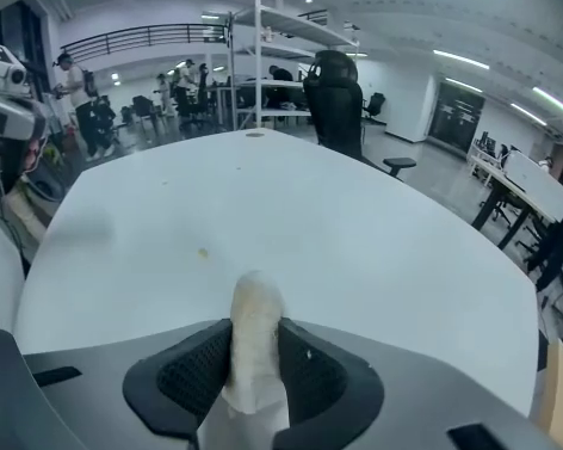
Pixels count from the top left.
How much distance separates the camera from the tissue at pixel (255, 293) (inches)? About 4.2 inches.
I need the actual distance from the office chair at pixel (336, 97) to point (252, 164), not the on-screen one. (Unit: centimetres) The distance is about 68.9 centimetres.
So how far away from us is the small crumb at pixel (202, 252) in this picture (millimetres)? The camera is 154 millimetres from the small crumb at pixel (202, 252).
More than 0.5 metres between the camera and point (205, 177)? no
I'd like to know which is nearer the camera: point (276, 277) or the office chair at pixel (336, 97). Closer: point (276, 277)
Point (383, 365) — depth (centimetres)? About 10.2 centimetres from the camera.
